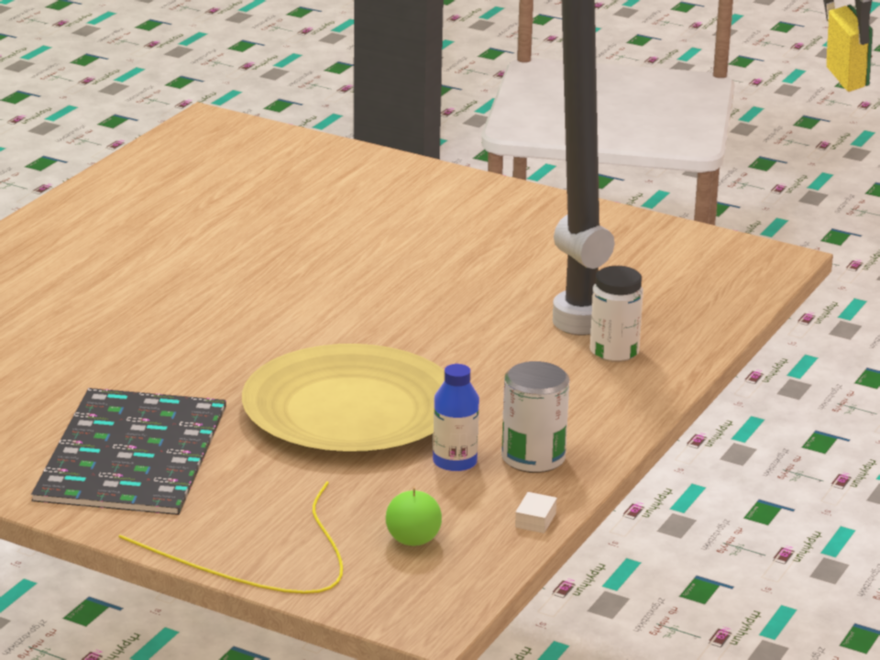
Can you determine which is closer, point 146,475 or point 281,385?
point 146,475

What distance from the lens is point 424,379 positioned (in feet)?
9.895

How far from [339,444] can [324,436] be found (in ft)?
0.115

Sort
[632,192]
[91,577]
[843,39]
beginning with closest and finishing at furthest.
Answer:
[843,39] → [91,577] → [632,192]

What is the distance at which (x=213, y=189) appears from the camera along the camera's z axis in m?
3.518

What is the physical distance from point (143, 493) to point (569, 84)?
0.715m

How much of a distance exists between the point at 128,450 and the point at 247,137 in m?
0.924

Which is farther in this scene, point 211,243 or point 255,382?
point 211,243

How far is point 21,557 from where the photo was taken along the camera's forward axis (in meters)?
4.099

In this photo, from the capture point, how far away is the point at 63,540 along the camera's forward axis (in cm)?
271.2

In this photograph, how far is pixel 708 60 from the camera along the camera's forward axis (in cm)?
611.5

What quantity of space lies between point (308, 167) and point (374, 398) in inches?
27.06

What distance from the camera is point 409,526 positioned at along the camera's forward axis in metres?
2.681

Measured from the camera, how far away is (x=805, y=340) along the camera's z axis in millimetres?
4830

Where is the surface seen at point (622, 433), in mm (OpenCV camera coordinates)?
(215, 121, 2939)

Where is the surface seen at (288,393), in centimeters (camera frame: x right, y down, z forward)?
(-18.2, 7.6, 299.3)

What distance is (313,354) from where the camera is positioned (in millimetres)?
3056
